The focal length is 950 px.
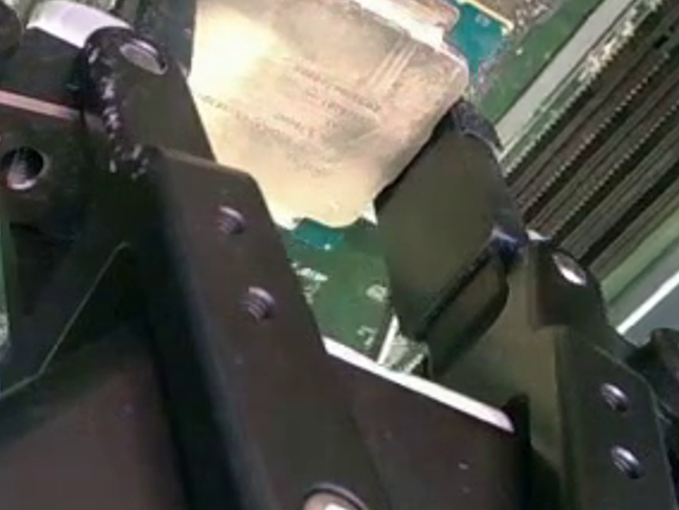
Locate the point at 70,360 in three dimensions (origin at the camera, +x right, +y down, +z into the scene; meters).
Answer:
(-0.022, 0.008, 0.076)

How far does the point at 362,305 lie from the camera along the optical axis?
0.808 feet

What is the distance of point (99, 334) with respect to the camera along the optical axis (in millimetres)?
90

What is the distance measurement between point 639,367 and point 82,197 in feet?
0.224

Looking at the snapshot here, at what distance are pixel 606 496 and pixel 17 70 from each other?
2.89 inches

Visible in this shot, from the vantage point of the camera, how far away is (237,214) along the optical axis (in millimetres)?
88

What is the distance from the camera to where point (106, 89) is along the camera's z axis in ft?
0.330

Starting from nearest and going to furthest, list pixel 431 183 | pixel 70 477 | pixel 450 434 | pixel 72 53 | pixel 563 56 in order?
pixel 70 477 → pixel 450 434 → pixel 72 53 → pixel 431 183 → pixel 563 56

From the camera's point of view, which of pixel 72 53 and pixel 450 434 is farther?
pixel 72 53

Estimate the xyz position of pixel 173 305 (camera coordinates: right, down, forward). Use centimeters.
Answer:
(-1.3, 0.4, 7.7)

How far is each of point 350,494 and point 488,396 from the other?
0.043 metres

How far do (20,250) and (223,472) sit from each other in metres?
0.049

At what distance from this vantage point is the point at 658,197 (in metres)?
0.228

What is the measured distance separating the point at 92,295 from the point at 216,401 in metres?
0.029

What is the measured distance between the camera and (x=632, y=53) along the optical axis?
20.2cm

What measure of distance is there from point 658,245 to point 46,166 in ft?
0.568

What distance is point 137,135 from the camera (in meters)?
0.095

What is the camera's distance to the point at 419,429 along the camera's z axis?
0.289 ft

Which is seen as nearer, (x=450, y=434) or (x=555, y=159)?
(x=450, y=434)

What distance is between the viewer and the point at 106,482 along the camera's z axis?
0.216 ft

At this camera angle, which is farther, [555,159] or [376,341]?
[376,341]

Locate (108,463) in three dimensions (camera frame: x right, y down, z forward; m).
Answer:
(-0.016, 0.014, 0.067)

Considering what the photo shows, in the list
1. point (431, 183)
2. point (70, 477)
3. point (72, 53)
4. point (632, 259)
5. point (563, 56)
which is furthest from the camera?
point (632, 259)
